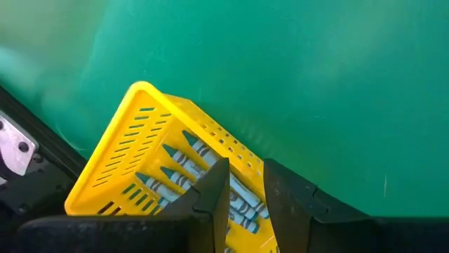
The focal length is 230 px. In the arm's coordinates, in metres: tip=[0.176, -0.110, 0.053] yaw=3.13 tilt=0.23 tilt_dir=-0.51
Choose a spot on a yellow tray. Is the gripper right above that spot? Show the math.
Yellow tray: pixel (134, 141)
Going straight down, the gripper lands at: (249, 163)
Error right in the image ≈ -0.081 m
Error up in the image ≈ 0.000 m
Image right, in the arm's axes = (cos(yaw), sin(yaw)) = (cos(3.13), sin(3.13)) = (-1.000, 0.012)
Image up, in the arm's axes = (-sin(yaw), cos(yaw)) = (-0.012, -1.000)
Move = error right × image right + error up × image up = -0.081 × (-1.000, 0.012) + 0.000 × (-0.012, -1.000) = (0.081, -0.001) m
New position = tip + move = (0.176, -0.110) + (0.081, -0.001) = (0.257, -0.111) m
Distance to move = √(0.081² + (-0.001)²) = 0.081 m
Lined up (within 0.02 m)? 0.081 ≥ 0.02, so no
